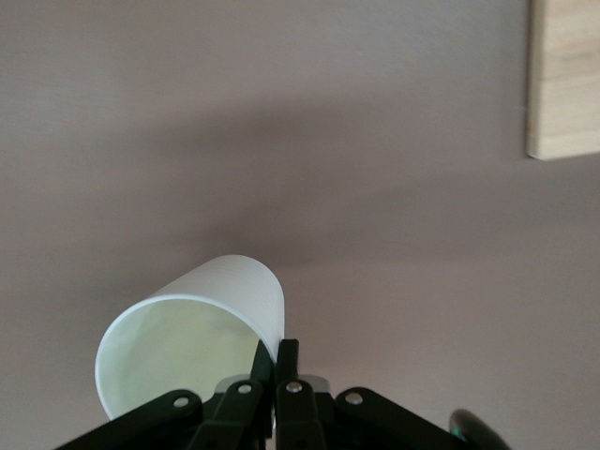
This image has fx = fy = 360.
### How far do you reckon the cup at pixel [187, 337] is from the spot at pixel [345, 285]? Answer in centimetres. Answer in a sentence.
The 3D distance between the cup at pixel [187, 337] and the spot at pixel [345, 285] comes to 16.7 centimetres.

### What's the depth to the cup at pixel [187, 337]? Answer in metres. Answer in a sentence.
Measured from the camera, the cup at pixel [187, 337] is 0.194 metres away.

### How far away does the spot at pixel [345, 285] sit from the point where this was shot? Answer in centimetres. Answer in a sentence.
The range from the camera to the spot at pixel [345, 285] is 32.8 centimetres.

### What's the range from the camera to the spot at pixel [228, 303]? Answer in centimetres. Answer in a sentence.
Measured from the camera, the spot at pixel [228, 303] is 13.5 centimetres away.

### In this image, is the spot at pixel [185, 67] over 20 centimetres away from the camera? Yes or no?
yes

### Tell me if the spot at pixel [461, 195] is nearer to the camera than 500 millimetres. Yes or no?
yes

